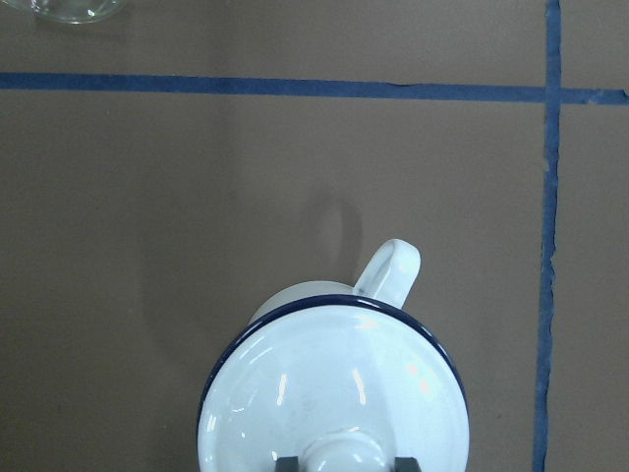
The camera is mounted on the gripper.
**Question:** Quick check: how far is the point at (434, 111) from the point at (257, 113) (meters)? Leave out the unit.
**Answer:** 0.107

**Question:** Tell me the distance from the camera to the point at (506, 282). I need it in meters. Leave out the unit.
**Answer:** 0.285

**Question:** I'm trying to tell which is farther from the camera, the point at (400, 247) or the point at (379, 131).
**Answer:** point at (379, 131)

**Question:** Give me the depth of the point at (434, 111). I need it in meters. Leave out the unit.
**Answer:** 0.279

**Question:** The point at (68, 71) closer than 0.34 m to the lens? Reply YES or NO.
**Answer:** YES

**Question:** Is the gap between the camera and the point at (257, 113) smaller than 0.41 m? Reply YES or NO.
**Answer:** YES

